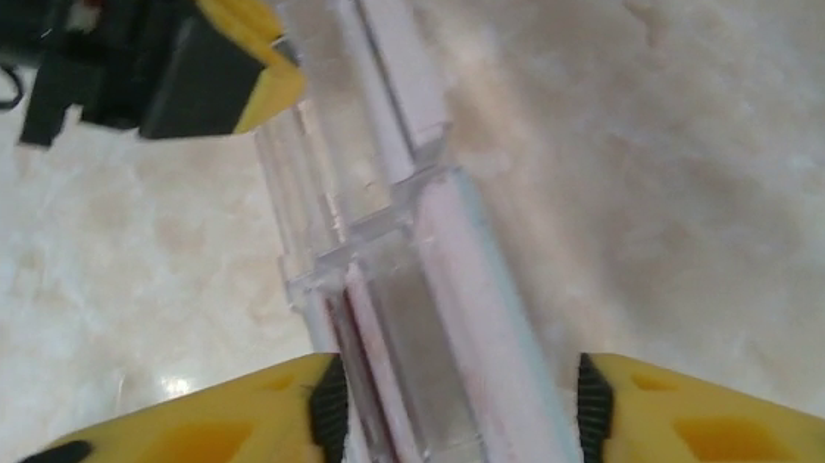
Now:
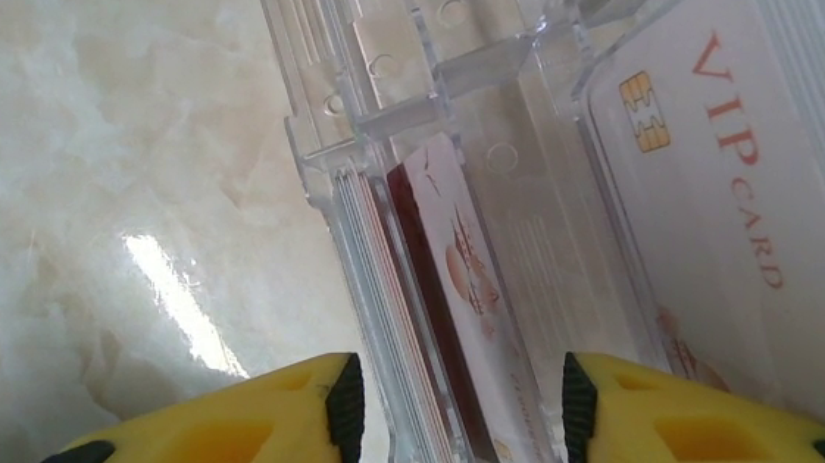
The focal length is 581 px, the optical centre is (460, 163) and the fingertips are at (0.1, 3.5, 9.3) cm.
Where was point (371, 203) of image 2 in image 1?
[324, 304]
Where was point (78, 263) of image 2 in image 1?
[149, 375]
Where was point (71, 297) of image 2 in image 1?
[143, 401]
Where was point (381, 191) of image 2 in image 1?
[335, 301]
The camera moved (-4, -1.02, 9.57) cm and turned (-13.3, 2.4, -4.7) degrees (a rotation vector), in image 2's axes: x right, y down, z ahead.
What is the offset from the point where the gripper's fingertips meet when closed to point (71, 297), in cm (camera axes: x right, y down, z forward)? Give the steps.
Match in image 1: (143, 401)
Lens distortion: small
Corrected for the turn = (143, 401) rotated by (13.3, -2.4, 4.7) degrees = (118, 233)
Parallax in y = 233 - 297 = -64 px
Pixels from centre = 233 - 163 = 70 px
Depth = (focal length * move down - pixels from centre * move ahead) / parallax = (581 * (-1.02) - 70 * 9.57) / (-64) = (-592.62 - 669.9) / (-64) = -1262.52 / (-64) = 19.7 cm
Right of the camera ~ -13.4 cm
Down from the camera ~ 4.6 cm
Offset = (right, down, depth) - fingertips = (-13.4, 4.6, 19.7) - (0.1, 3.5, 9.3) = (-13.5, 1.1, 10.4) cm
Would closing now pinch that exact spot? no
